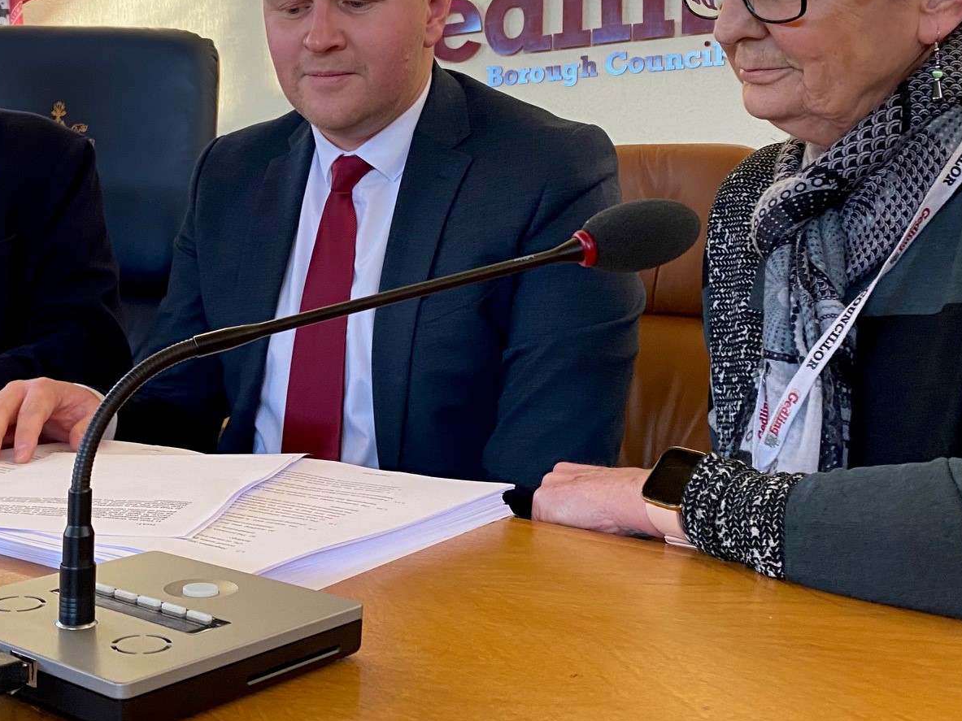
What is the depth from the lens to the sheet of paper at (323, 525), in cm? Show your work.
Edges: (140, 540), (506, 487)
Real size across the line of sight ≈ 28.9 cm
Apparent size = √((506 − 140)² + (540 − 487)²) = 370 px
Focal length ≈ 1300 px
Distance = focal length × real size / apparent size = 1300 × 28.9 / 370 = 101.5 cm
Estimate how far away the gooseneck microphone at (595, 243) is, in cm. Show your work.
Edges: (58, 602), (689, 206)
Real size across the line of sight ≈ 45.2 cm
Apparent size = √((689 − 58)² + (602 − 206)²) = 745 px
Distance = focal length × real size / apparent size = 1300 × 45.2 / 745 = 78.9 cm
